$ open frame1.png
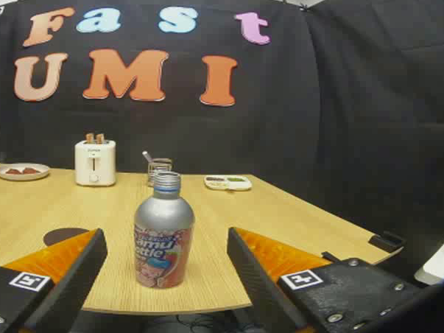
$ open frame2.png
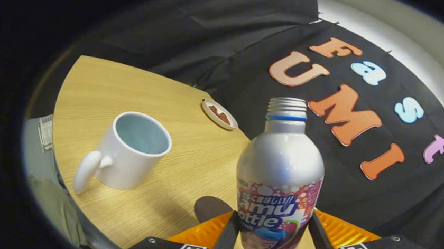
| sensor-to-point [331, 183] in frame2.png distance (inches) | 25 |
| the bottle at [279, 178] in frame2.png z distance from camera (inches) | 4 |
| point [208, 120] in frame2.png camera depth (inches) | 27 |
